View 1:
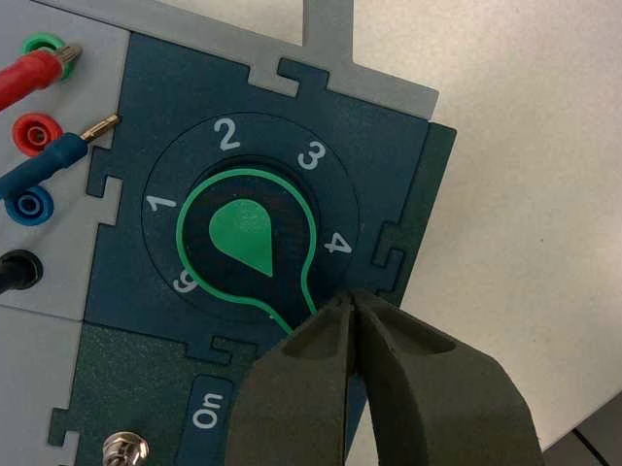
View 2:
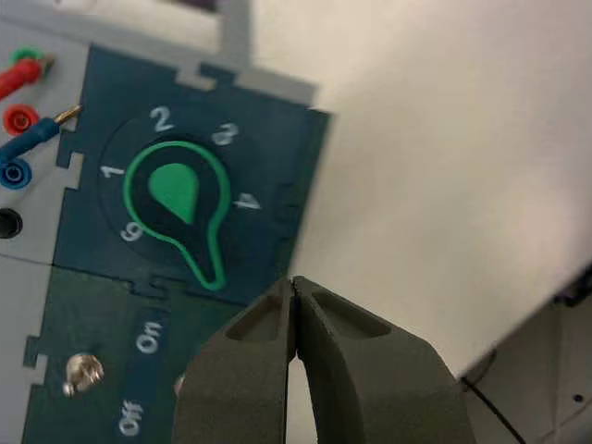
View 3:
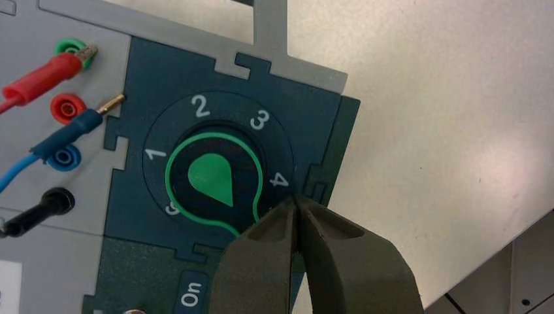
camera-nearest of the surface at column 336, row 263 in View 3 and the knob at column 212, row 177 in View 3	the surface at column 336, row 263 in View 3
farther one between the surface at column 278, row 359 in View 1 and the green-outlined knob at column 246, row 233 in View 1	the green-outlined knob at column 246, row 233 in View 1
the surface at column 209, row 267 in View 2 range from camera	6.8 inches
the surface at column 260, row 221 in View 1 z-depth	4.9 inches
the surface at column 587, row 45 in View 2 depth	11.8 inches
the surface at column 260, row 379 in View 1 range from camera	3.1 inches
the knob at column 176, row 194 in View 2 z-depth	6.3 inches
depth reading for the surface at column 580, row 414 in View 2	18.5 inches
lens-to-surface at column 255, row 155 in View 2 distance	7.2 inches
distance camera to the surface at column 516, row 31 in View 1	8.7 inches
